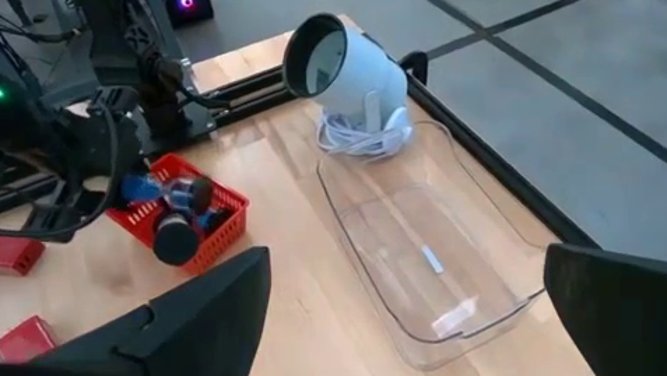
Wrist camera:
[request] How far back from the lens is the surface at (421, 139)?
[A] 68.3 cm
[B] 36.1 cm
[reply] A
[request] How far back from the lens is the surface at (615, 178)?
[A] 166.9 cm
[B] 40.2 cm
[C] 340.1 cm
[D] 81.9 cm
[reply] A
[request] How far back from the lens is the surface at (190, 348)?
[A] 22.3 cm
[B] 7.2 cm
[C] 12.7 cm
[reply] B
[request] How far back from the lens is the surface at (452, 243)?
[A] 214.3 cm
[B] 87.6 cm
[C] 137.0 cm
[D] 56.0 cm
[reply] D
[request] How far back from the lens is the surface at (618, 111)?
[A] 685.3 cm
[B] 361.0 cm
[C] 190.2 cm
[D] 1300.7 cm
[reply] C
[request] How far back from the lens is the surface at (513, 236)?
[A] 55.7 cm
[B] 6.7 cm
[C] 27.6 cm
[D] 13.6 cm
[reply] A
